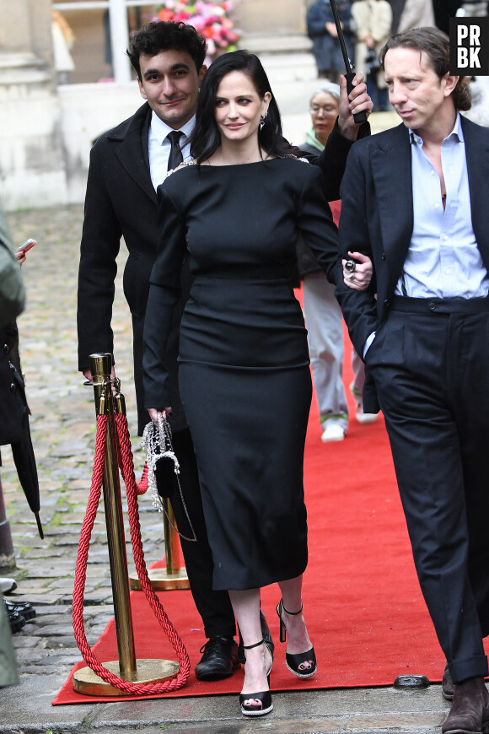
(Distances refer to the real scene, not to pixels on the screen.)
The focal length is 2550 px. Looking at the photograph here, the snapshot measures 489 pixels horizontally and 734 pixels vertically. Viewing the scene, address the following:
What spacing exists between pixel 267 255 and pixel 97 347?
1.38 meters

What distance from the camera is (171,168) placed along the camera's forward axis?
8.97 metres

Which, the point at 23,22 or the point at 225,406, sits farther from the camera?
the point at 23,22

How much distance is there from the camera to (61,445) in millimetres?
16880

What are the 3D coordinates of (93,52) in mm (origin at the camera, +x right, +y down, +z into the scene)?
(-2392, -4964, 40239)

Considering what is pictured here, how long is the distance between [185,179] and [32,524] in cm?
582

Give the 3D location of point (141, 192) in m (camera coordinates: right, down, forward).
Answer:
(-0.36, -0.61, 8.97)

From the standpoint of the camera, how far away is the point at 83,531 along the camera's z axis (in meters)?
8.89

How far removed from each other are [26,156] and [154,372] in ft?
93.8

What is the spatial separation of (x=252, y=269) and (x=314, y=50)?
29.3 m

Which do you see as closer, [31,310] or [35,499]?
[35,499]

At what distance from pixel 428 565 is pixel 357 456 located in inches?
312

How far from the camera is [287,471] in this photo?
27.2 feet

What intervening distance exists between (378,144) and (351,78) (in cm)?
59

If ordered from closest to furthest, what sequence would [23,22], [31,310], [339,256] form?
[339,256]
[31,310]
[23,22]

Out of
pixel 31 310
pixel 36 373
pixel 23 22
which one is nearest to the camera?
pixel 36 373

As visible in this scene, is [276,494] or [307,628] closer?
[276,494]

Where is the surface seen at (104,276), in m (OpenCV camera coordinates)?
(-0.52, -0.34, 9.42)

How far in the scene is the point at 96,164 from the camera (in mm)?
9144

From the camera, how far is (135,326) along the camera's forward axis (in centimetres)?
914

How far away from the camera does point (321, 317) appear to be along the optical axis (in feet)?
52.7

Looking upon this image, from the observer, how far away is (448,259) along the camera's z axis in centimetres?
750

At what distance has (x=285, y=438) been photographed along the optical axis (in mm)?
8266
